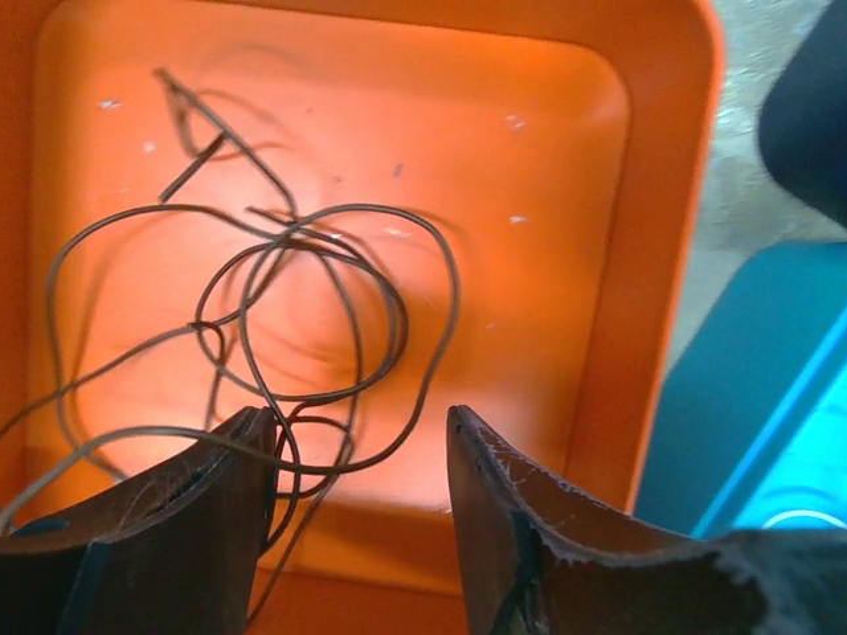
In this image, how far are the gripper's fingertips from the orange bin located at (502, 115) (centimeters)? 10.0
